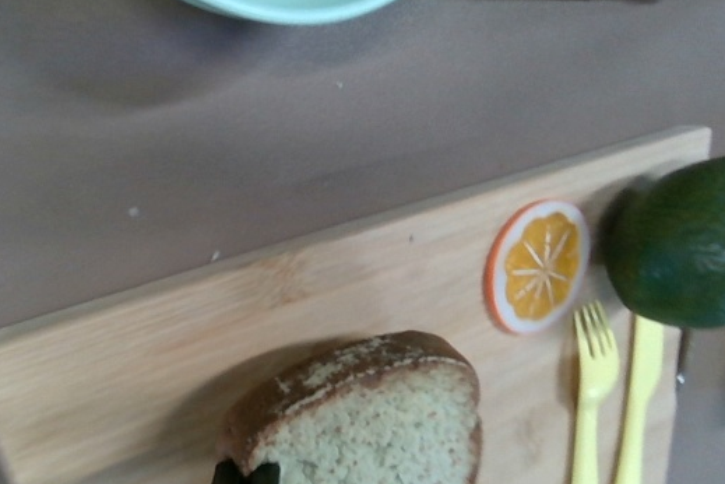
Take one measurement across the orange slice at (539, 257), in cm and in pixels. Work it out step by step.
Real size ≈ 5.8 cm
Opposite edges: (510, 331), (562, 201)
Size in pixels = √((562 − 510)² + (331 − 201)²) = 140 px
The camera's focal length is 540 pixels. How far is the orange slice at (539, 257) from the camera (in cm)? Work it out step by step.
Depth = focal length × real size ÷ size in pixels = 540 × 5.8 ÷ 140 = 22.4 cm
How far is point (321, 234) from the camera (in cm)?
19.6
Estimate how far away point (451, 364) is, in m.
0.163
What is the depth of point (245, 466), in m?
0.149
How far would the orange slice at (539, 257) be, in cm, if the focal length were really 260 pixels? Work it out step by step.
Depth = focal length × real size ÷ size in pixels = 260 × 5.8 ÷ 140 = 10.8 cm
